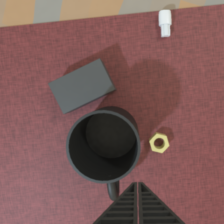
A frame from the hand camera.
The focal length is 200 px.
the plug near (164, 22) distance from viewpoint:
27.2 centimeters
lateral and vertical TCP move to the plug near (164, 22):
right 3.8 centimeters, up 15.9 centimeters
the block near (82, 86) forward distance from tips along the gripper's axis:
13.8 centimeters
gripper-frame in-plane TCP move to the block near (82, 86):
left 7.1 centimeters, up 7.2 centimeters
